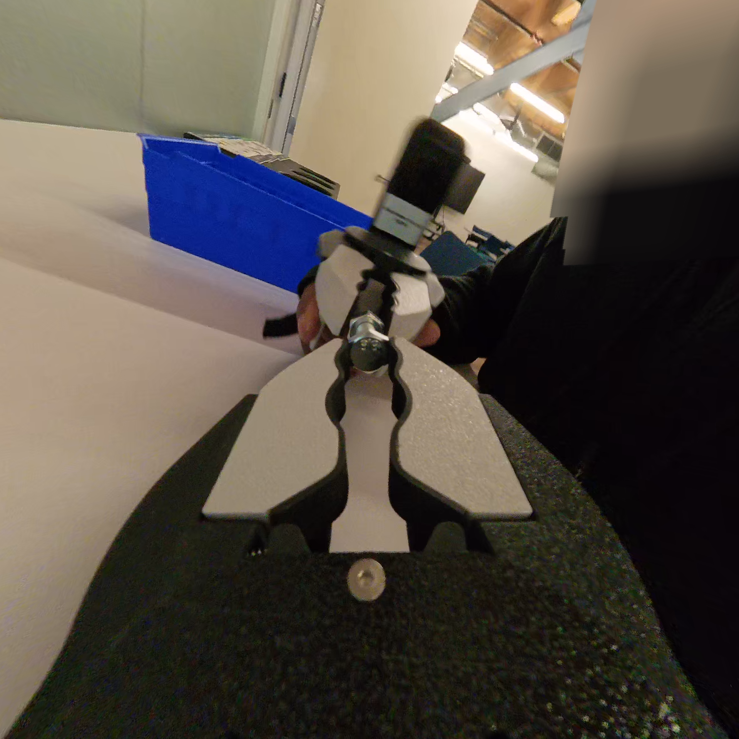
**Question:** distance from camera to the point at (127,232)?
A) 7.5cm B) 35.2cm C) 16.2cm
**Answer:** B

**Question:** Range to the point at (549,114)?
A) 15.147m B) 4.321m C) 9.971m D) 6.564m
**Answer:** B

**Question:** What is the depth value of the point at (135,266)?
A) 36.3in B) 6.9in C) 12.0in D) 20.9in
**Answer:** C

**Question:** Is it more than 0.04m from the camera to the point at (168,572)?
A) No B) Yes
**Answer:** B

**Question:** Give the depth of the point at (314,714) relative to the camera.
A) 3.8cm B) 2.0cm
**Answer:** A

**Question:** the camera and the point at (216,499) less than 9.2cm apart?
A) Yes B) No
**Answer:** A

